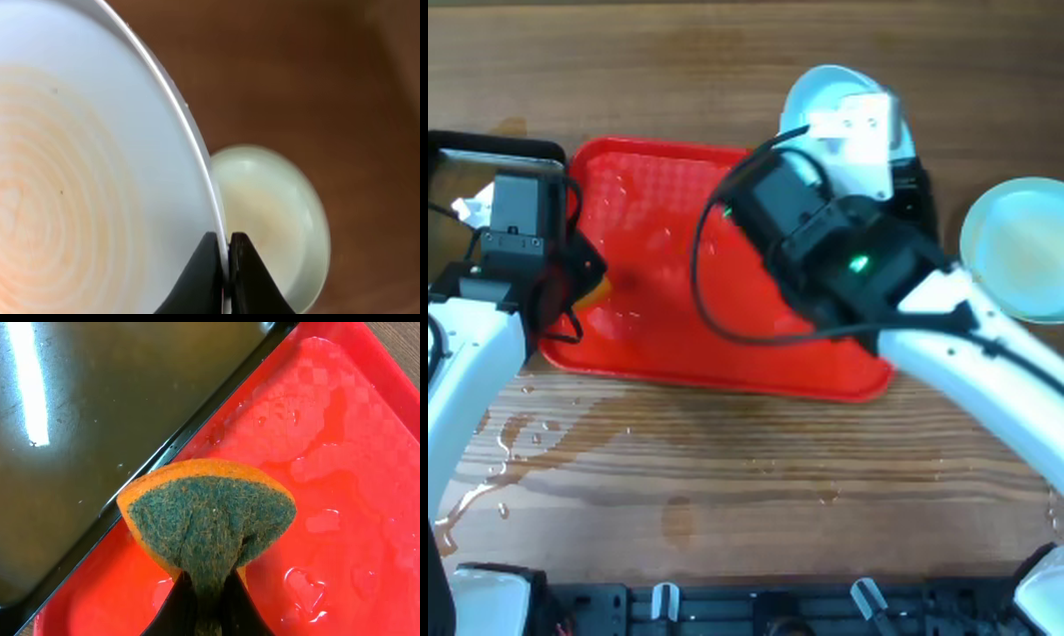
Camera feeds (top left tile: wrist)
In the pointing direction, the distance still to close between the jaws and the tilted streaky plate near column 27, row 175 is 3.7 centimetres.
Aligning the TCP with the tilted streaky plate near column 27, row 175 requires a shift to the left.
